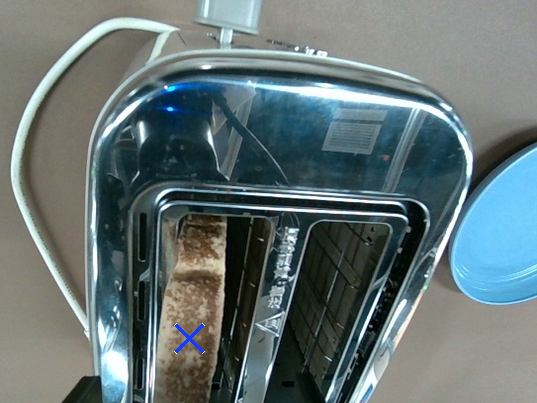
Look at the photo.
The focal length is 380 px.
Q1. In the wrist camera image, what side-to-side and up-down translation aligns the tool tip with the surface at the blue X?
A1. left 0.1 cm; up 3.5 cm

